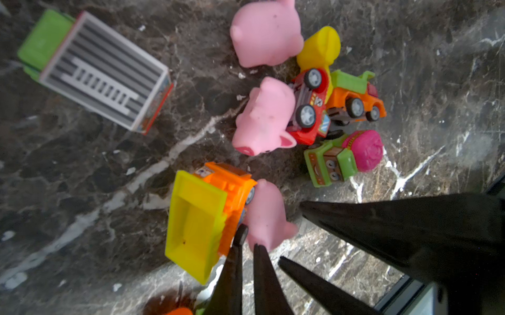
From the spot where the gripper fingertips meet, where is the pink pig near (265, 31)? I want three numbers in centimeters, along the camera axes x right, y up, z forward. -> [0.9, 11.2, 0.0]
